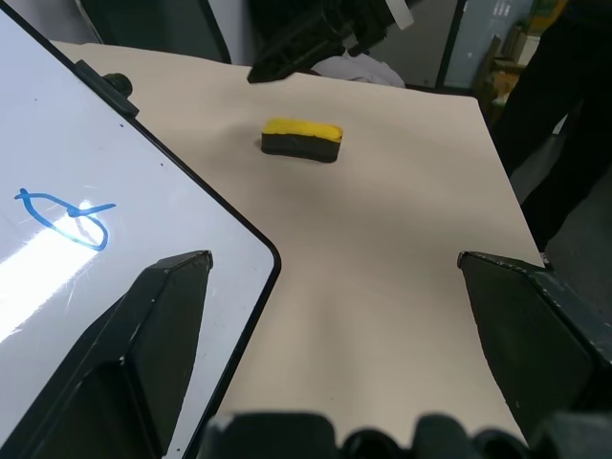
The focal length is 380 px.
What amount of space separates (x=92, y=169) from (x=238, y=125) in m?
0.246

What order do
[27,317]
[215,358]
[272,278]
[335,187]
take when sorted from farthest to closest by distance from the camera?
1. [335,187]
2. [272,278]
3. [215,358]
4. [27,317]

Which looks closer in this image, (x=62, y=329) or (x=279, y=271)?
(x=62, y=329)

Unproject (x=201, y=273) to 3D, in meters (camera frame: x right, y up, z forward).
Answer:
(-0.027, -0.011, 0.096)

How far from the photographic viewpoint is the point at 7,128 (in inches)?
5.58

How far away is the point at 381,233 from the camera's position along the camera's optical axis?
0.273m

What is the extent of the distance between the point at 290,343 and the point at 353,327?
0.037 metres

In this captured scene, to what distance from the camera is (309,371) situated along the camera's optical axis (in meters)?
0.176

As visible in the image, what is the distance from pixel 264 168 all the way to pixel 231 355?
19.9cm

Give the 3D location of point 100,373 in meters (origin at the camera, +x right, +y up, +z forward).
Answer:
(-0.032, -0.022, 0.057)

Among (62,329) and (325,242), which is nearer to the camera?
(62,329)

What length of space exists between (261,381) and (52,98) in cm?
15.0

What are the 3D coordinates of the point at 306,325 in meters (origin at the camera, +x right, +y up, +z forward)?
(0.000, -0.049, 0.196)

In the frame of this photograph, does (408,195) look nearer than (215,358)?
No

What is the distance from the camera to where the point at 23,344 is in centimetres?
11.4

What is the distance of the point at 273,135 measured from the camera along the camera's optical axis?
0.345m

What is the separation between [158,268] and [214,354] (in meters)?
0.092

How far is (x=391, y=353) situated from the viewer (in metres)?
0.193

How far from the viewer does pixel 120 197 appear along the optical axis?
0.527ft

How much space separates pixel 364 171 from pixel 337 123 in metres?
0.097

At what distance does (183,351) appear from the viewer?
0.079 m

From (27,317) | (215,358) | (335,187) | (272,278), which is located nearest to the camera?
(27,317)

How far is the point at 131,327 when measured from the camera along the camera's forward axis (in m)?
0.062
